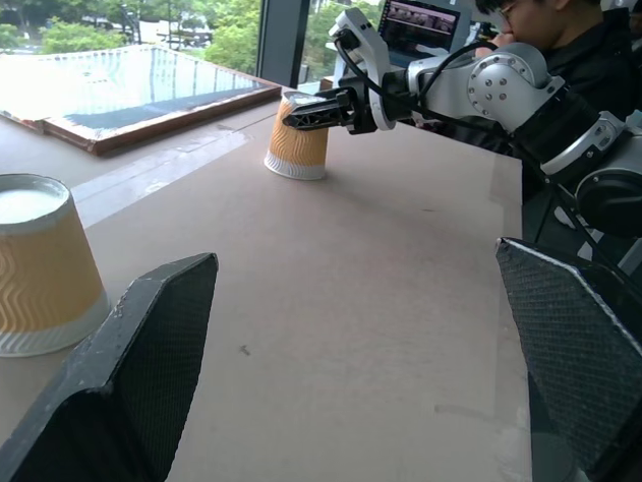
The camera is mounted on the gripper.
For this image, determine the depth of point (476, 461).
Estimated at 226mm.
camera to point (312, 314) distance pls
Somewhere near 300mm.
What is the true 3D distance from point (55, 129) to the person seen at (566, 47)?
Estimated: 948mm.
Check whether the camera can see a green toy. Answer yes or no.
No.
